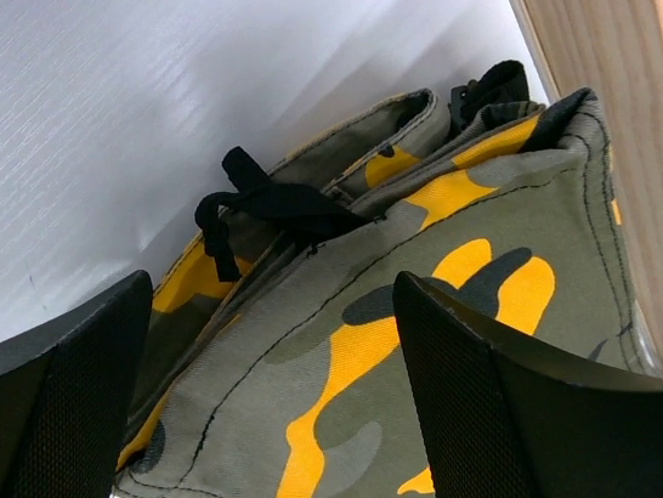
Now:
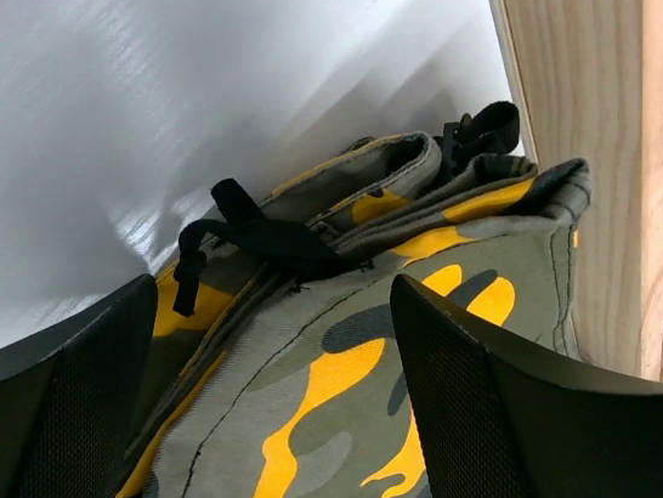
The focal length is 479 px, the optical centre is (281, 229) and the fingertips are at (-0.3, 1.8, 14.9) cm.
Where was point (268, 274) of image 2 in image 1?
[285, 242]
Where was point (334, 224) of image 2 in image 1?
[349, 189]
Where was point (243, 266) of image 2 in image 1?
[259, 233]
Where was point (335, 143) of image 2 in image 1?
[348, 113]
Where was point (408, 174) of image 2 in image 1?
[416, 128]
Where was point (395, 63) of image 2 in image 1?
[403, 42]
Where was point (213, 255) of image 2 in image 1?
[232, 226]
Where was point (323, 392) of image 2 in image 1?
[347, 373]
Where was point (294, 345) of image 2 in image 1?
[316, 319]
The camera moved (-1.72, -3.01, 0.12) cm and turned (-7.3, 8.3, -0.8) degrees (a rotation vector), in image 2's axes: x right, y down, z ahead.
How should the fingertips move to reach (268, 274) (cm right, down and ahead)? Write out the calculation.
Match in image 1: (285, 242)
Lens distortion: small
Corrected for the turn = (285, 242) rotated by (7.3, -8.3, 0.8) degrees = (215, 180)
Parallax in y = 180 - 274 = -94 px
Pixels from centre = 180 - 229 = -49 px
Depth = (focal length * move down - pixels from centre * move ahead) / parallax = (479 * (-3.01) - (-49) * 0.12) / (-94) = (-1441.79 - (-5.88)) / (-94) = -1435.91 / (-94) = 15.3 cm
Right of the camera = (x - centre x) * depth / focal length = (268 - 281) * 15.3 / 479 = -0.4 cm
Down from the camera = (y - centre y) * depth / focal length = (274 - 229) * 15.3 / 479 = 1.4 cm
From the fingertips = (right, down, depth) - fingertips = (-0.4, 1.4, 15.3) - (-0.3, 1.8, 14.9) = (-0.1, -0.4, 0.4) cm
Would the fingertips close on that exact spot? yes
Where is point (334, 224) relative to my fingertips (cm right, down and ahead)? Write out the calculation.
Match in image 1: (349, 189)
Lens distortion: small
Corrected for the turn = (349, 189) rotated by (7.3, -8.3, 0.8) degrees = (281, 128)
Parallax in y = 128 - 224 = -96 px
Pixels from centre = 128 - 229 = -101 px
Depth = (focal length * move down - pixels from centre * move ahead) / parallax = (479 * (-3.01) - (-101) * 0.12) / (-96) = (-1441.79 - (-12.12)) / (-96) = -1429.67 / (-96) = 14.9 cm
Right of the camera = (x - centre x) * depth / focal length = (334 - 281) * 14.9 / 479 = 1.6 cm
Down from the camera = (y - centre y) * depth / focal length = (224 - 229) * 14.9 / 479 = -0.2 cm
From the fingertips = (right, down, depth) - fingertips = (1.6, -0.2, 14.9) - (-0.3, 1.8, 14.9) = (1.9, -2.0, 0.0) cm
Would the fingertips close on that exact spot? no
